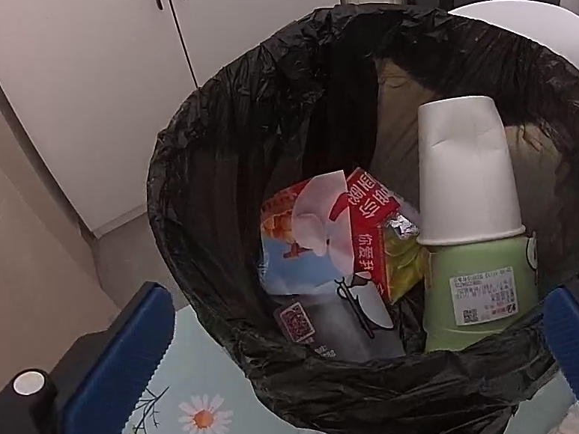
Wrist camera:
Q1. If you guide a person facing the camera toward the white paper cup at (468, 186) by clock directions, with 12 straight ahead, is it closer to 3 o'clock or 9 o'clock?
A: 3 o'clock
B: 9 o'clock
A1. B

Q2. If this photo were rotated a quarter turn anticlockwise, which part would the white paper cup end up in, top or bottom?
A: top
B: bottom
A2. A

